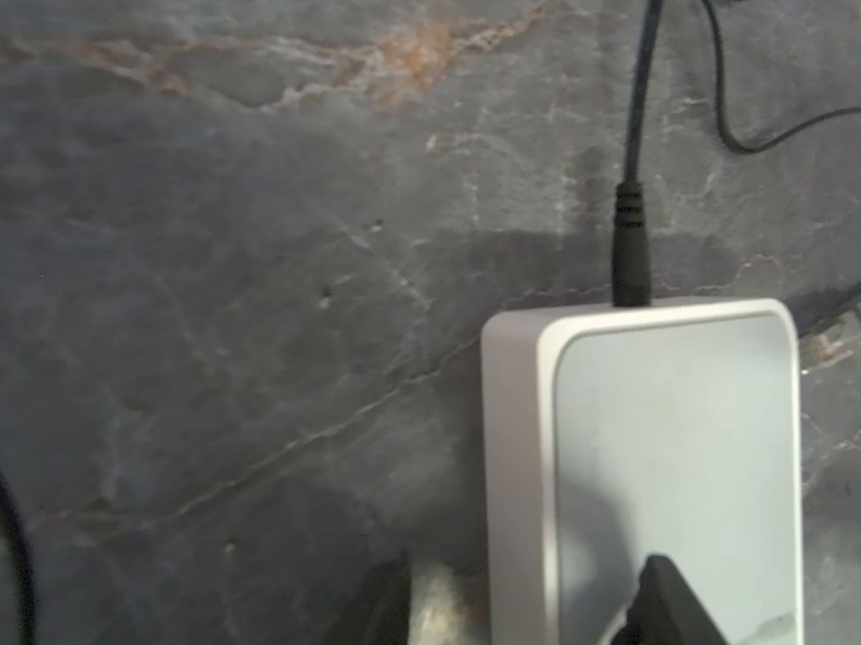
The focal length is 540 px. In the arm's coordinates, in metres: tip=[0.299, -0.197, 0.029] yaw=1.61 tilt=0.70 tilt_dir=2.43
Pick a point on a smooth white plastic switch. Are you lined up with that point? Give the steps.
Smooth white plastic switch: pixel (643, 405)
Going straight down, the gripper lands at: (495, 587)
Gap right in the image ≈ 0.025 m
Gap up in the image ≈ 0.030 m
Image right, in the arm's axes = (cos(yaw), sin(yaw)) = (cos(1.61), sin(1.61)) = (-0.039, 0.999)
Image up, in the arm's axes = (-sin(yaw), cos(yaw)) = (-0.999, -0.039)
Move = gap right × image right + gap up × image up = 0.025 × (-0.039, 0.999) + 0.030 × (-0.999, -0.039) = (-0.031, 0.024) m
Target = tip + move = (0.299, -0.197) + (-0.031, 0.024) = (0.268, -0.173) m
Distance to move = √((-0.031)² + 0.024²) = 0.039 m
Lined up (within 0.02 m)? 0.039 ≥ 0.02, so no
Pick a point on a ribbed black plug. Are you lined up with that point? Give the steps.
Ribbed black plug: pixel (633, 251)
Going straight down, the gripper lands at: (495, 587)
Gap right in the image ≈ 0.031 m
Gap up in the image ≈ 0.058 m
Image right, in the arm's axes = (cos(yaw), sin(yaw)) = (cos(1.61), sin(1.61)) = (-0.039, 0.999)
Image up, in the arm's axes = (-sin(yaw), cos(yaw)) = (-0.999, -0.039)
Move = gap right × image right + gap up × image up = 0.031 × (-0.039, 0.999) + 0.058 × (-0.999, -0.039) = (-0.059, 0.029) m
Target = tip + move = (0.299, -0.197) + (-0.059, 0.029) = (0.240, -0.168) m
Distance to move = √((-0.059)² + 0.029²) = 0.066 m
Lined up (within 0.02 m)? 0.066 ≥ 0.02, so no
